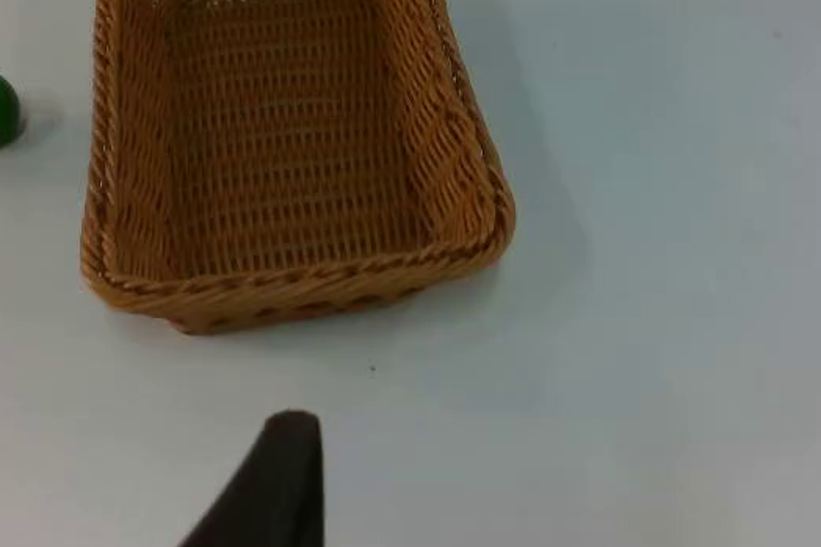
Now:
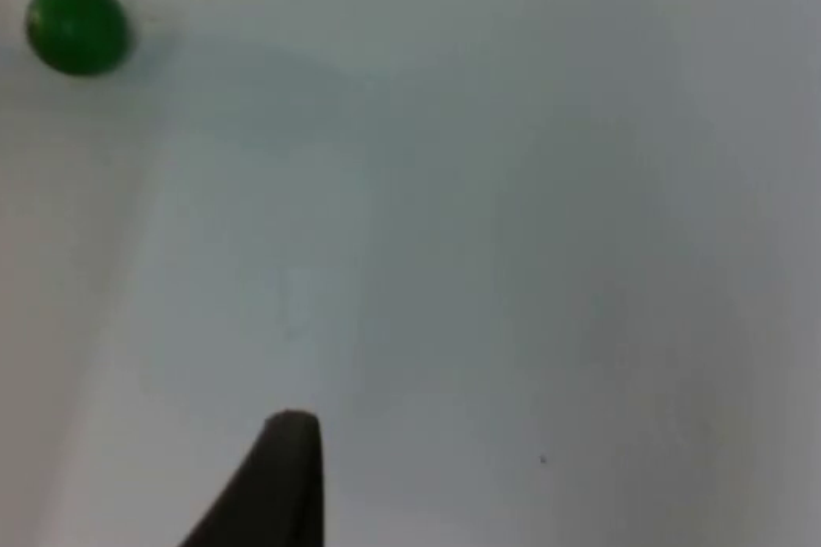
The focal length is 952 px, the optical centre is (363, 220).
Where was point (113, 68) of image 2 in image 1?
[6, 143]
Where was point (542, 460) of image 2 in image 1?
[381, 371]
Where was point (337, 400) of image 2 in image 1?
[206, 352]
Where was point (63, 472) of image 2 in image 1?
out of view
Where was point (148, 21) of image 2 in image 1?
[34, 115]
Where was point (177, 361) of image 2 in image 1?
[63, 343]
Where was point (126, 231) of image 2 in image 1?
[16, 256]
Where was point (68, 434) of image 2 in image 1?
out of view
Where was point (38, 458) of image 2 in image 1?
out of view
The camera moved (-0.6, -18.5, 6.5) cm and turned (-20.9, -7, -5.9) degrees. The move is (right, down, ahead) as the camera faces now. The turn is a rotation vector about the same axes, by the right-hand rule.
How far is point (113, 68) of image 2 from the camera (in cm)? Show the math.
In image 1: (6, 143)
Lens distortion: small
Corrected for the turn = (6, 143) rotated by (20.9, 7, 5.9) degrees = (133, -258)
Disparity in y = -258 - 68 = -326 px
Pixels from centre = -258 - 220 = -478 px
Depth = (focal length · move down - pixels from centre · move ahead) / disparity = (952 · (-18.5) - (-478) · 6.5) / (-326) = (-17612 - (-3107)) / (-326) = -14505 / (-326) = 44.5 cm
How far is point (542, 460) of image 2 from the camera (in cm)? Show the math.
In image 1: (381, 371)
Lens distortion: small
Corrected for the turn = (381, 371) rotated by (20.9, 7, 5.9) degrees = (502, 27)
Disparity in y = 27 - 460 = -433 px
Pixels from centre = 27 - 220 = -193 px
Depth = (focal length · move down - pixels from centre · move ahead) / disparity = (952 · (-18.5) - (-193) · 6.5) / (-433) = (-17612 - (-1254.5)) / (-433) = -16357.5 / (-433) = 37.8 cm
